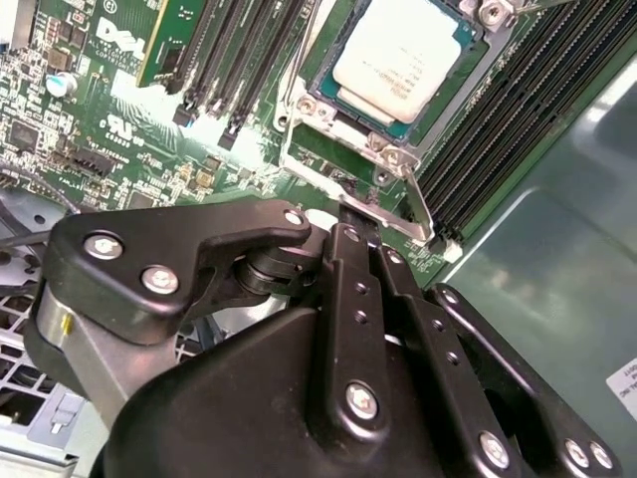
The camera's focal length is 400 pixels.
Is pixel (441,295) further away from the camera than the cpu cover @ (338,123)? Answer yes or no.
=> No.
